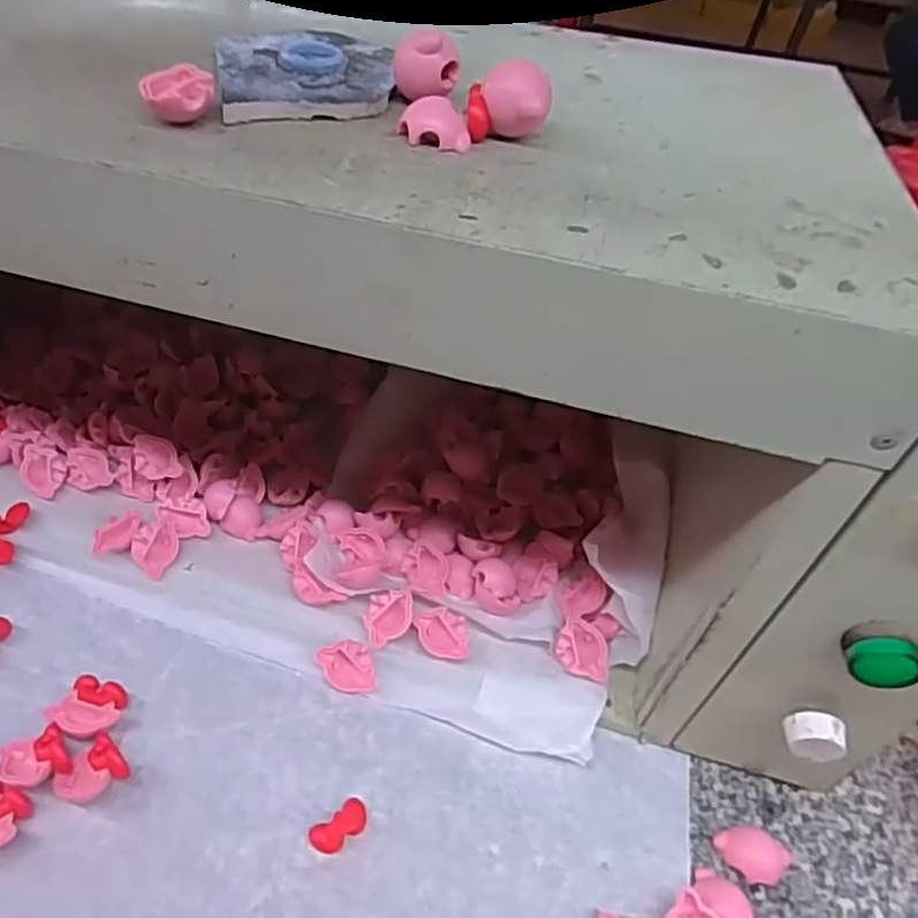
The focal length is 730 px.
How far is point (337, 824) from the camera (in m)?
0.37
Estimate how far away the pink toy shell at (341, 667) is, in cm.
43.2
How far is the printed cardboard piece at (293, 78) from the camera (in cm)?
33.4
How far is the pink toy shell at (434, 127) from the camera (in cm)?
29.8
